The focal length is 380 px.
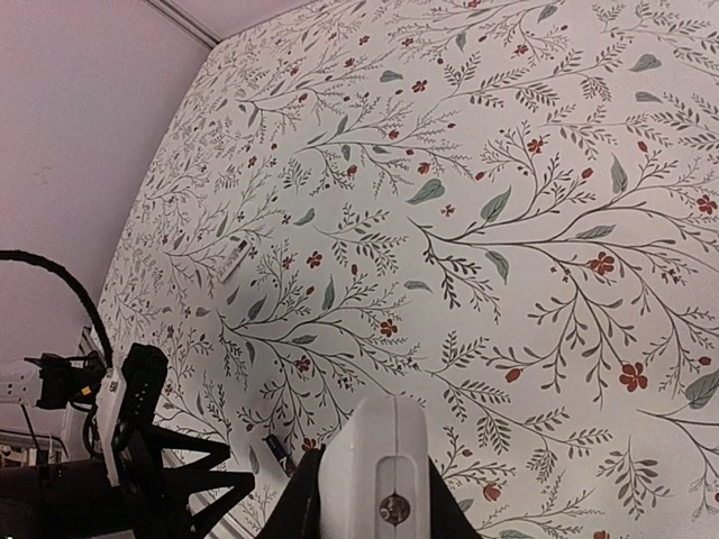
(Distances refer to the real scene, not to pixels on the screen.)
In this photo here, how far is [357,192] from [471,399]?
207 mm

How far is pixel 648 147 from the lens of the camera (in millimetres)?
213

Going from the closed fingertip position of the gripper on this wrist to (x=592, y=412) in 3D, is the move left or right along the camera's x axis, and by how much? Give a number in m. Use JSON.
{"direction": "right", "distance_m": 0.140}

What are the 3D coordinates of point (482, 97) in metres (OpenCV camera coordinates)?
(0.107, -0.151, 0.305)

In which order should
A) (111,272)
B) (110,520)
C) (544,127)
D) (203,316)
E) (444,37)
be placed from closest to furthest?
(110,520)
(544,127)
(444,37)
(203,316)
(111,272)

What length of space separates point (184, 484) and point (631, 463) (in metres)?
0.279

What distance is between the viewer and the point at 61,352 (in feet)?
2.150

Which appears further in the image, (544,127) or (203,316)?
(203,316)

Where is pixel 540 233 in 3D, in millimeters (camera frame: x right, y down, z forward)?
(125, -24, 246)

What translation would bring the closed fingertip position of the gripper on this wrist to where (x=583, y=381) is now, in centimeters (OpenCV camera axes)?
(13.6, 1.7, 11.0)

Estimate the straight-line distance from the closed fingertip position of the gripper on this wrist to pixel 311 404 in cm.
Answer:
22.9

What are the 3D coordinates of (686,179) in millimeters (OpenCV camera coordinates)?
(223, -61, 192)

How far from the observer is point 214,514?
22.3 cm

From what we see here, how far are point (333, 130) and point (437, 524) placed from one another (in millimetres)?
395

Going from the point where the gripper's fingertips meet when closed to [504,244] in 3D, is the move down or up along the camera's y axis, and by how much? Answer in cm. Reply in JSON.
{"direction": "up", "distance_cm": 7.0}

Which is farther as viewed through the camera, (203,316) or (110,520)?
(203,316)

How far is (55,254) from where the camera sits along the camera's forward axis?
61.6 cm

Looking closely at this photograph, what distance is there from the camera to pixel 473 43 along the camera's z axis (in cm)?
32.8

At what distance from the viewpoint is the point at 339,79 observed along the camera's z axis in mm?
424

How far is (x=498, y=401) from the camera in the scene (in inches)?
9.05

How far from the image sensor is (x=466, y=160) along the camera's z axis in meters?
0.296

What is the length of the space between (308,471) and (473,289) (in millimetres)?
208

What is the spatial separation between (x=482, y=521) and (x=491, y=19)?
445mm

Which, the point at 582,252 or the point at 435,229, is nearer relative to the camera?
the point at 582,252

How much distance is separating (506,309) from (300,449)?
0.670 feet

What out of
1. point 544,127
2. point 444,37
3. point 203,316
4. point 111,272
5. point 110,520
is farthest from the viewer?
point 111,272

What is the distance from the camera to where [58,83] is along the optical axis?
0.539 m
